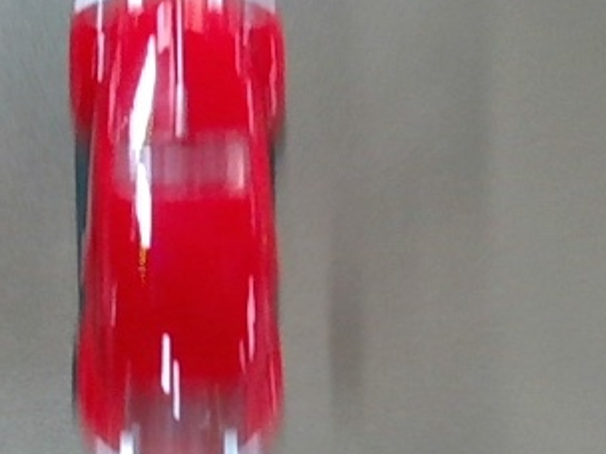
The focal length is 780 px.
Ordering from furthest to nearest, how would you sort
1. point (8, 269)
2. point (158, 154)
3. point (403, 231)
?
point (403, 231)
point (8, 269)
point (158, 154)

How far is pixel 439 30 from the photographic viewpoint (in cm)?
18.8

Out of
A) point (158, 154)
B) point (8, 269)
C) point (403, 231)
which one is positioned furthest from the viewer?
point (403, 231)

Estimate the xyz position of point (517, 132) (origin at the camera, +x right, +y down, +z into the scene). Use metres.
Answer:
(0.050, -0.022, 0.194)

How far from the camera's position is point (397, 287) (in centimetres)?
19.1

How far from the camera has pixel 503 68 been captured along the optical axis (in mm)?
192

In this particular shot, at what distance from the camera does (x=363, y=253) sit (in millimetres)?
188

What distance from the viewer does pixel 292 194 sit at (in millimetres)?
183

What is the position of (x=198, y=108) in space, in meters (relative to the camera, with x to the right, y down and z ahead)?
(-0.019, -0.021, 0.140)

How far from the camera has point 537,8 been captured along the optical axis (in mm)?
193

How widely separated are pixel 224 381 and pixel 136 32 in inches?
2.60

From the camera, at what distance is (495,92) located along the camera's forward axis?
19.2 centimetres

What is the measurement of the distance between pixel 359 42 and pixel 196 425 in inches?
3.74

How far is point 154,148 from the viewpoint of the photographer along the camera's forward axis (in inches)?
5.40

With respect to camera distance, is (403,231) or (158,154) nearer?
(158,154)

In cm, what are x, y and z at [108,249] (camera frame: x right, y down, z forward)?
(-3.6, 0.4, 13.8)

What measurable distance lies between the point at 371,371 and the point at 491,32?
0.08 meters

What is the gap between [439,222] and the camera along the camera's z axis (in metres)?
0.19

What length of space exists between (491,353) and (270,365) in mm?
70

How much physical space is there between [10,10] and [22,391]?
87mm

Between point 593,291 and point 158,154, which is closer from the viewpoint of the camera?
point 158,154

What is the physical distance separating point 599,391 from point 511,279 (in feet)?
0.12

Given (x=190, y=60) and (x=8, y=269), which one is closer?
(x=190, y=60)
